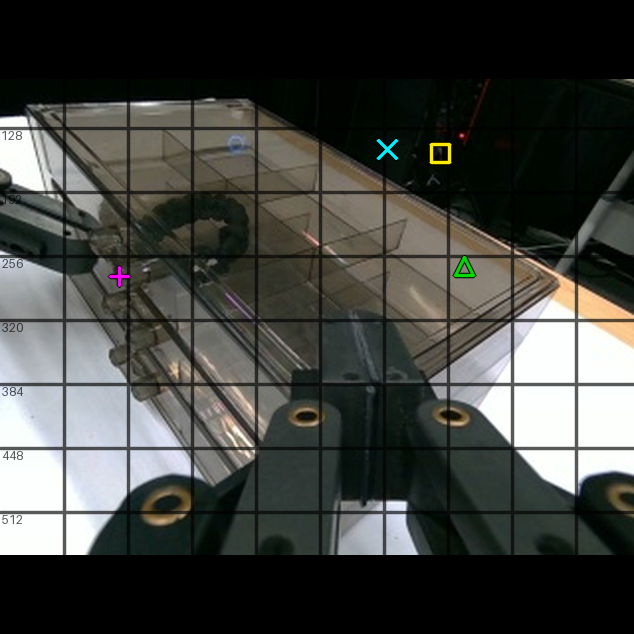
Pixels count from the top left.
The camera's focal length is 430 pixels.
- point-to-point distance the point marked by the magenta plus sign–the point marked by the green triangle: 0.152 metres
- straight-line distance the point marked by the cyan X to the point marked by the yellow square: 0.536 metres
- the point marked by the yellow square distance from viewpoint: 1.934 metres
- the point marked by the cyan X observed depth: 1.519 metres
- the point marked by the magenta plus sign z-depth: 0.170 metres
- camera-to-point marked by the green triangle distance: 0.204 metres
